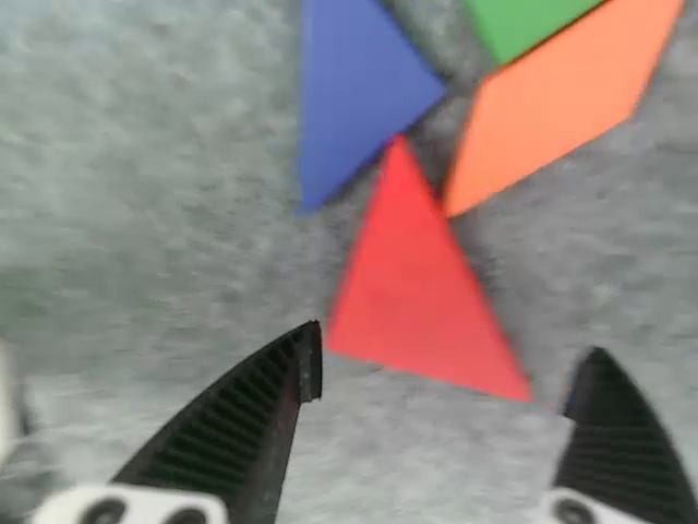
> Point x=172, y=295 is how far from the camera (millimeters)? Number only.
155
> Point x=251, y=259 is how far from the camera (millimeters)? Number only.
150
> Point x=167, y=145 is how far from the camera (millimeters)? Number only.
135
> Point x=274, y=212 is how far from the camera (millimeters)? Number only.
143
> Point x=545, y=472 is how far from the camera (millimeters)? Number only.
186
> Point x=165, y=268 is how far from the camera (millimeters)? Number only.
151
